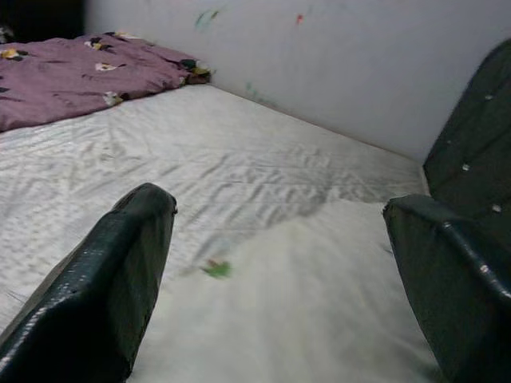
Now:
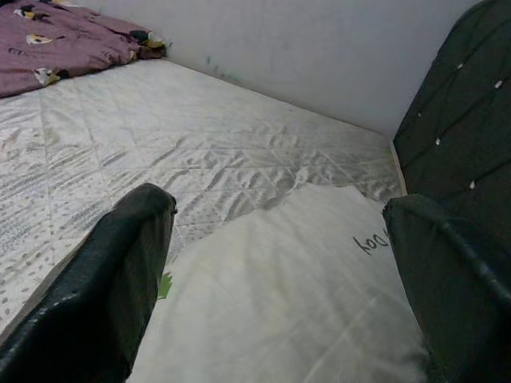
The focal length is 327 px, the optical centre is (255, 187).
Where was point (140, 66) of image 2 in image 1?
[188, 90]
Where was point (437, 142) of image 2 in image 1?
[465, 168]
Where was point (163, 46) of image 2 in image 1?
[208, 73]
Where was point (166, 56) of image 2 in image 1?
[210, 81]
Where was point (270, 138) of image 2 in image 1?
[304, 159]
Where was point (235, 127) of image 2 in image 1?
[272, 147]
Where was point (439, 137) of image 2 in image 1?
[467, 163]
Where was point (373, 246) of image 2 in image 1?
hidden
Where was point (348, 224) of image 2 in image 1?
[377, 233]
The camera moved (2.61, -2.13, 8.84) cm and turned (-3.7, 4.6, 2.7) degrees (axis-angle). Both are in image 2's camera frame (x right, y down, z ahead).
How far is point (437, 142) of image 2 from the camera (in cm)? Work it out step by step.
In image 1: (465, 168)
Lens distortion: small
With the camera's turn undone = (465, 168) rotated by (3.7, -4.6, -2.7) degrees = (429, 139)
Shift in x = 429 − 437 = -8 px, too small to triangulate
Depth ≈ 89.1 cm
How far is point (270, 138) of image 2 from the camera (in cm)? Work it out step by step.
In image 1: (304, 159)
Lens distortion: small
With the camera's turn undone = (304, 159) rotated by (3.7, -4.6, -2.7) degrees = (276, 136)
Shift in x = 276 − 270 = 6 px, too small to triangulate
Depth ≈ 104.9 cm
